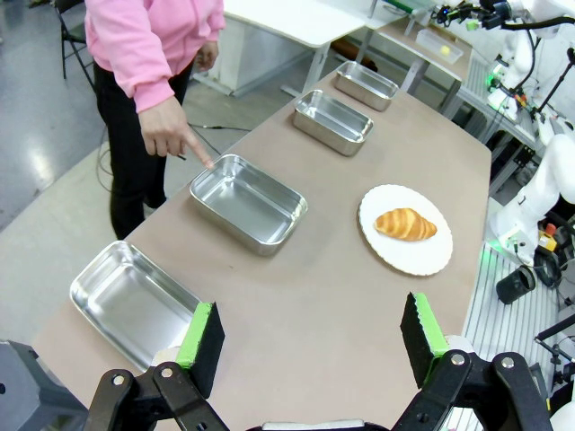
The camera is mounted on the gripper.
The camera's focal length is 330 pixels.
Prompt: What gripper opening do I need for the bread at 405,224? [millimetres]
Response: About 67 millimetres.

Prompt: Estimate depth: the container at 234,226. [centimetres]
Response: About 51 centimetres.

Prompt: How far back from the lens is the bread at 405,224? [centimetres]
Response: About 61 centimetres.

